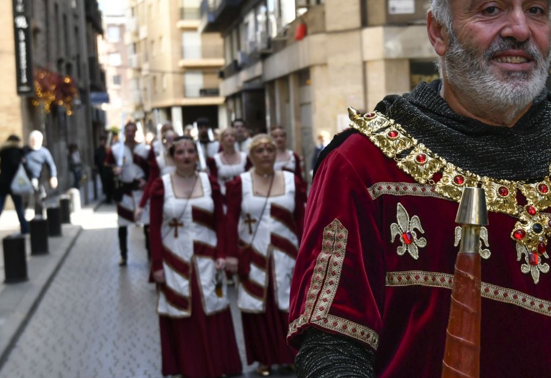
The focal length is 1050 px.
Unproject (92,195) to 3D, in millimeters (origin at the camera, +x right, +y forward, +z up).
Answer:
(-7109, 41491, -267)

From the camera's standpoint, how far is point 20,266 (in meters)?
14.3

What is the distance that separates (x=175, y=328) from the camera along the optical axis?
8555 millimetres

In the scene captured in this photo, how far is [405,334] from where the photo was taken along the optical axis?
215 cm

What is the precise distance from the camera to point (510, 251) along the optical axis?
7.11 feet

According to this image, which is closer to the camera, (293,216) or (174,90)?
(293,216)

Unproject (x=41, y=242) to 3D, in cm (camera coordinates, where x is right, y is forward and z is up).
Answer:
(-389, 1770, -90)

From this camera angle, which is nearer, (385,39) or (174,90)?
(385,39)

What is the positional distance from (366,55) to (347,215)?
92.5 feet

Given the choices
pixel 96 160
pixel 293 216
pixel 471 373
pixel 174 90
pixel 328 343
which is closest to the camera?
pixel 471 373

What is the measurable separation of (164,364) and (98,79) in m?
58.0

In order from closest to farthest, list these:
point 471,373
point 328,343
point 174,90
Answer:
point 471,373, point 328,343, point 174,90

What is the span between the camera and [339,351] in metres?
2.05

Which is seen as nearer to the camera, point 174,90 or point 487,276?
point 487,276

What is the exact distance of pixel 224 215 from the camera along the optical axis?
8.95 meters

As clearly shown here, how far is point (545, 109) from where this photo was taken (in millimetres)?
2478

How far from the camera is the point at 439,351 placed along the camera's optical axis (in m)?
2.12

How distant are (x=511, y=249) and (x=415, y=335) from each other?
0.90 ft

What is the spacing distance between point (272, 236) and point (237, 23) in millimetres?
46728

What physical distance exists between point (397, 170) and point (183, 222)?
669 centimetres

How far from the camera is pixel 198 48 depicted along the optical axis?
7999 cm

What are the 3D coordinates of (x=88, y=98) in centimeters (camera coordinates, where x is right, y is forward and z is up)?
(-992, 5708, 482)

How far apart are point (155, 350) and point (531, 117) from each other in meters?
7.81
